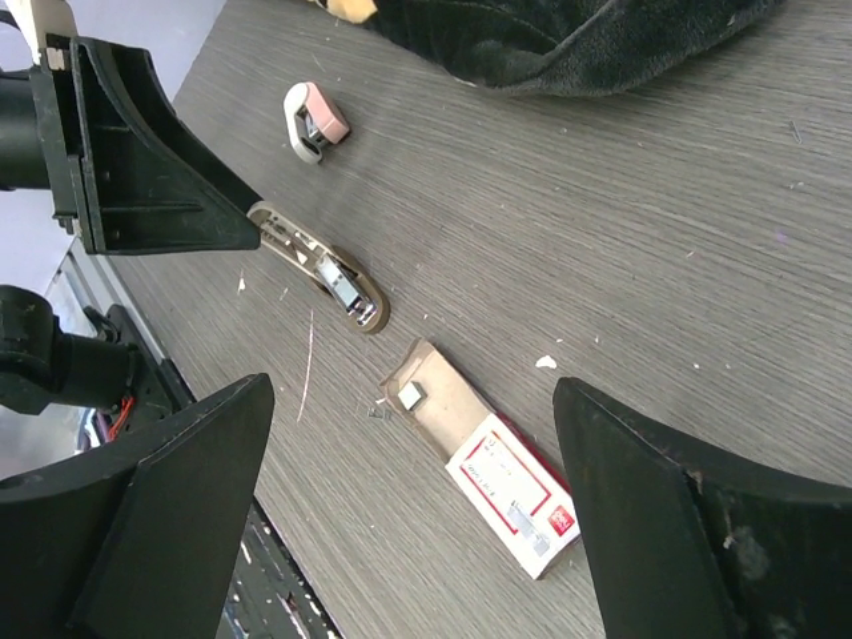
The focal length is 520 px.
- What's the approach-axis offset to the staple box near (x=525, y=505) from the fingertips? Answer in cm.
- The staple box near (x=525, y=505): 0.8 cm.
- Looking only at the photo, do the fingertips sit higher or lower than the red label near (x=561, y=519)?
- In the photo, the fingertips appear higher than the red label near (x=561, y=519).
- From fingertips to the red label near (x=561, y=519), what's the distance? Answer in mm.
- Something like 120 mm.
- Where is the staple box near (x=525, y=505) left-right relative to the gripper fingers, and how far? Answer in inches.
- Just about 2.0 in to the right.
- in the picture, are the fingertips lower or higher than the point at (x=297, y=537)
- In the picture, the fingertips appear higher than the point at (x=297, y=537).
